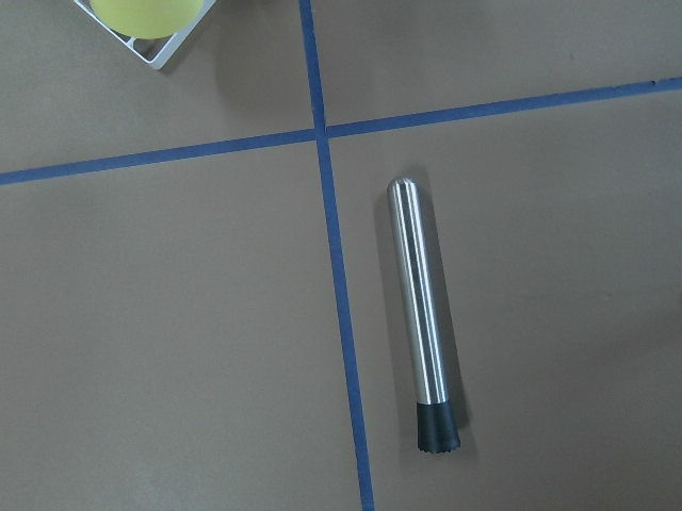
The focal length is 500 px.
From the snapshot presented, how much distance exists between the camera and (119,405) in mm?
407

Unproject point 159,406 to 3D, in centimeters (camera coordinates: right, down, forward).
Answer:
(-14.9, 12.1, 40.5)

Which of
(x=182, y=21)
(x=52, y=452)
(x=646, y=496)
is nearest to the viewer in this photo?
(x=182, y=21)

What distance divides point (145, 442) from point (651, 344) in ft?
1.344

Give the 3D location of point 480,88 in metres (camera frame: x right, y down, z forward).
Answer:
(0.110, -0.135, 0.395)

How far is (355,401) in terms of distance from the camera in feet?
1.296

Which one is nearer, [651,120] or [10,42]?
[651,120]

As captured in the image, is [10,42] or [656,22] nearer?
[656,22]

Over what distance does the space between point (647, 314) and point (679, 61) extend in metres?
0.201

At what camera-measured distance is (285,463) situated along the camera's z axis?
39.7 cm

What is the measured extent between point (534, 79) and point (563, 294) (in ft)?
0.563

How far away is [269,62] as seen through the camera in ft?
1.333

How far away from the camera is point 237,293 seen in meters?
0.403

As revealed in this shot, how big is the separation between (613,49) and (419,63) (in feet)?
0.500

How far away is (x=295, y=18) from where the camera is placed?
0.406m

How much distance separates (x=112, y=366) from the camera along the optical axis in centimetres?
40.8

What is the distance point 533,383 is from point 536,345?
3.0 centimetres

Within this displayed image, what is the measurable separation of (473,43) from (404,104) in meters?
0.074

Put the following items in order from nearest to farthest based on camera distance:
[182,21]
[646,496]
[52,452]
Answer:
[182,21], [646,496], [52,452]

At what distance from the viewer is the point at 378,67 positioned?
0.401 metres

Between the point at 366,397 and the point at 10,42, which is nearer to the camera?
the point at 366,397

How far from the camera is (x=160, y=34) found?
1.071 ft

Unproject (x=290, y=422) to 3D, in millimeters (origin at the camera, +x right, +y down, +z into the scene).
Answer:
(-41, 132, 398)
